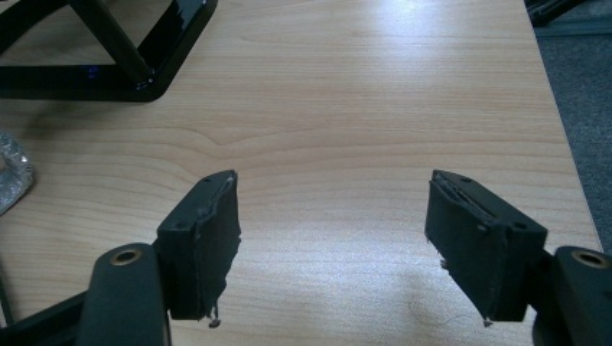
Prompt: Which is nearest the camera out of the spot at column 67, row 170 and the spot at column 334, row 316?
Response: spot at column 334, row 316

Prompt: Estimate depth: the spot at column 352, row 144. (Unit: cm)
Response: 18.3

Prompt: Please tell me the depth of the spot at column 107, row 65 as seen from the camera. (Unit: cm)
Response: 24.9

Prompt: Next: the spot at column 74, row 137 or the spot at column 403, row 255, which is closer to the camera?
Response: spot at column 403, row 255

Prompt: I'd like the distance from the camera to the spot at column 158, row 100. (Unit: cm)
Response: 23.6

Prompt: how far away is the spot at column 403, row 255 from the spot at column 352, row 144
(Unit: cm)
Response: 6.9

